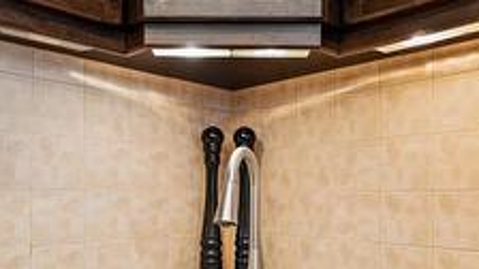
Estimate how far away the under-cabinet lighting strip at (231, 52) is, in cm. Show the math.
Edges: (151, 52), (310, 52)
Real span ≈ 33.2 cm
Span in pixels = 310 - 151 = 159 px
Focal length ≈ 570 px
Distance from the camera = focal length · real span / span in pixels = 570 · 33.2 / 159 = 119.0 cm
